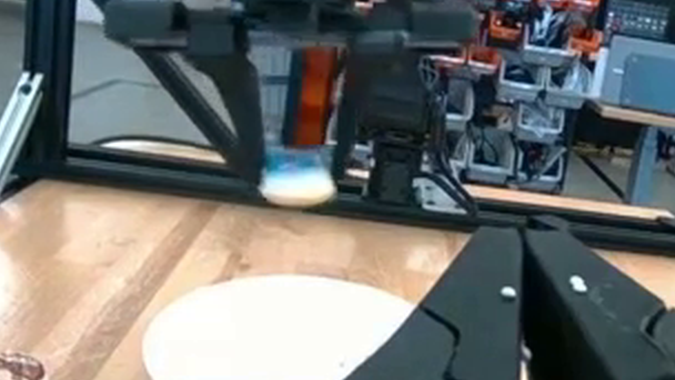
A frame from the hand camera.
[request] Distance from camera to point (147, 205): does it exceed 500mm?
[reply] Yes.
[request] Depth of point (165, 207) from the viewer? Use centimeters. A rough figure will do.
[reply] 75cm.
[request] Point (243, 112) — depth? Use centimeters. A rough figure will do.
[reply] 37cm.
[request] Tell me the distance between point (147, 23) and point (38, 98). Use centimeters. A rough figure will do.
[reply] 44cm.
